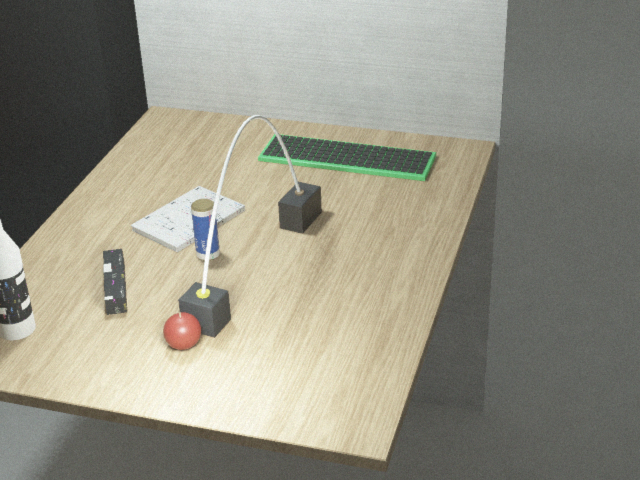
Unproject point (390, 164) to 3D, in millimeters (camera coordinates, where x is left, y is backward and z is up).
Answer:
(-175, -2798, 187)

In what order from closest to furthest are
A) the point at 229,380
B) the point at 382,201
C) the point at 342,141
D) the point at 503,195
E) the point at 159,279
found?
the point at 229,380
the point at 159,279
the point at 382,201
the point at 342,141
the point at 503,195

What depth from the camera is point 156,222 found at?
261.2cm

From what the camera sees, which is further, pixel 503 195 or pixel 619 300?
pixel 503 195

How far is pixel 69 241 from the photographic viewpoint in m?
2.584

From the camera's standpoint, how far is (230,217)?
2.636 metres

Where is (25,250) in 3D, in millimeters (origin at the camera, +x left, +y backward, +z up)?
(668, -2558, -24)

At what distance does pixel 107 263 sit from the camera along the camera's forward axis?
2.430m

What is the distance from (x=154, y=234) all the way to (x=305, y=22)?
2.346 ft

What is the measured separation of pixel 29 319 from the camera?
2281 millimetres

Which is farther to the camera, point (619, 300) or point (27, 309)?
point (619, 300)

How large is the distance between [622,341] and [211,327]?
187.2 cm

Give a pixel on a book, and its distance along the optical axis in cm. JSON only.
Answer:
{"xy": [177, 219], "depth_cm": 262.0}

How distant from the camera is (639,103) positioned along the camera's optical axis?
5101 mm

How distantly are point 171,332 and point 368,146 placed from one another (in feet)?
2.957

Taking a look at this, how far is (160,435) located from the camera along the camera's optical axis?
3.378m

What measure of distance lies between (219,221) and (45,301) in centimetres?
44.8

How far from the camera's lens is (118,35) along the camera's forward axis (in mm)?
3370

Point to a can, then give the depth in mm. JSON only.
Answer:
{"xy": [202, 227], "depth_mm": 2446}
